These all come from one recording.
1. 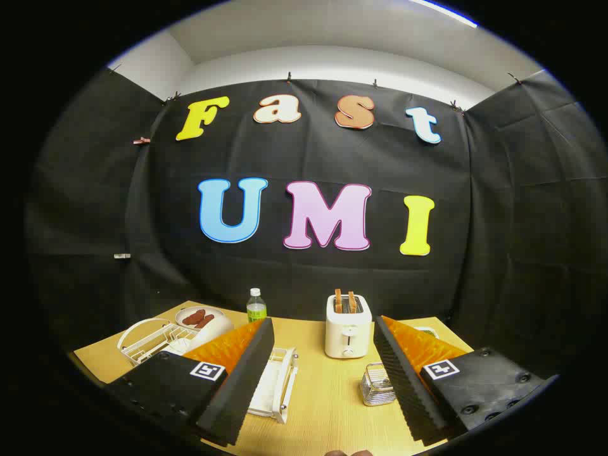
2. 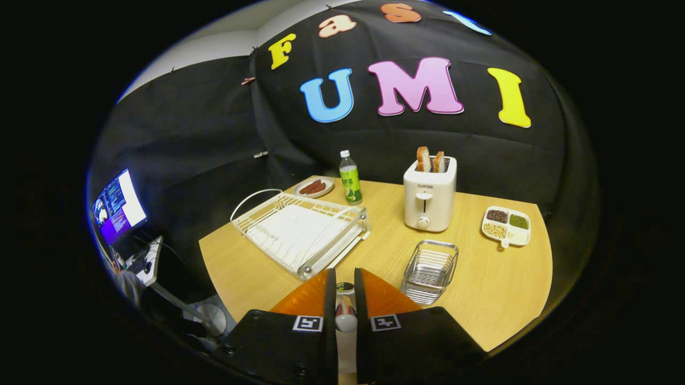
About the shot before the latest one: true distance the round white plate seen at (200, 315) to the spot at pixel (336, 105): 122.2 centimeters.
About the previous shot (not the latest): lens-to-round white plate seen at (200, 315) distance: 66.4 centimeters.
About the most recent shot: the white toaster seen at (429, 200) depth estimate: 37.3 centimeters.
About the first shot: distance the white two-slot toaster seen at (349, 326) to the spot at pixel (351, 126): 92.0 centimeters.
